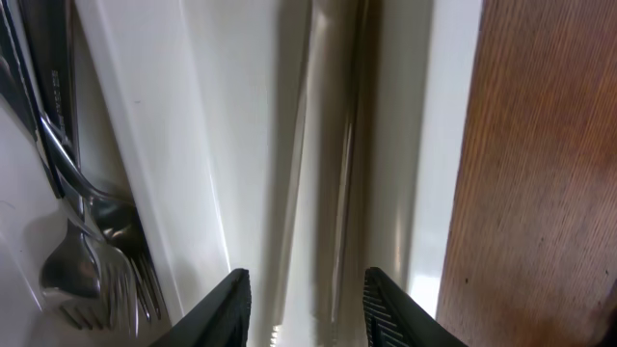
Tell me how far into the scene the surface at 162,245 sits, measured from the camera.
around 0.116 m
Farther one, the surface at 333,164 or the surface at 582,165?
the surface at 582,165
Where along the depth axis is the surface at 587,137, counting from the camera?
around 0.176 m
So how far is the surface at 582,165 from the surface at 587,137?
around 0.018 m
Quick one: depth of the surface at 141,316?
around 0.174 m
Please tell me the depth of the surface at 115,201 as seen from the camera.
around 0.146 m
